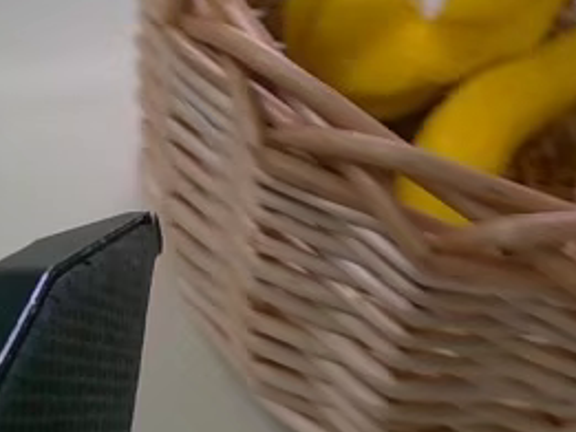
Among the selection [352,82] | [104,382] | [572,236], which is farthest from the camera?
[352,82]

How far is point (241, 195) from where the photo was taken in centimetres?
16.0

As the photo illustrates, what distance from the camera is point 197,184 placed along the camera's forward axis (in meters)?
0.178

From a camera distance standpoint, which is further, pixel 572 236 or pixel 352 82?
pixel 352 82

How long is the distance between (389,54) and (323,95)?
0.109 metres

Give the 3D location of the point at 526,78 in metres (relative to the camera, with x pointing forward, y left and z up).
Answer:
(0.248, -0.070, 0.040)

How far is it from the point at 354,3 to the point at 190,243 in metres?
0.087

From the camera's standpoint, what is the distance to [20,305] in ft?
0.237

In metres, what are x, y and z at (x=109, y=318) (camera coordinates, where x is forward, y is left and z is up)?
(0.086, 0.017, -0.010)

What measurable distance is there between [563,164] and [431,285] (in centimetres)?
14.9

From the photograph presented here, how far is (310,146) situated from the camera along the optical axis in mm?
134

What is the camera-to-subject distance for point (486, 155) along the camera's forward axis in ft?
0.762

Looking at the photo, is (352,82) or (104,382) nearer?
(104,382)

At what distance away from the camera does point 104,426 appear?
0.280 feet

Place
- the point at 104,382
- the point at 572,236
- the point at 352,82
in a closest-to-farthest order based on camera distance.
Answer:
the point at 104,382
the point at 572,236
the point at 352,82

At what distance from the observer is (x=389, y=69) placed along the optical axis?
238 millimetres

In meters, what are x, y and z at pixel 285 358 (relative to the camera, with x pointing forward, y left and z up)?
(0.180, 0.000, -0.029)

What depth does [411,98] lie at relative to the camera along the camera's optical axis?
241 millimetres

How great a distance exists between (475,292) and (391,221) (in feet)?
0.056

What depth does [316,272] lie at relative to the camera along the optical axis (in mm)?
154

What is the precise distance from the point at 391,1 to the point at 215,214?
3.72 inches

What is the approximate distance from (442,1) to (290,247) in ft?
0.359
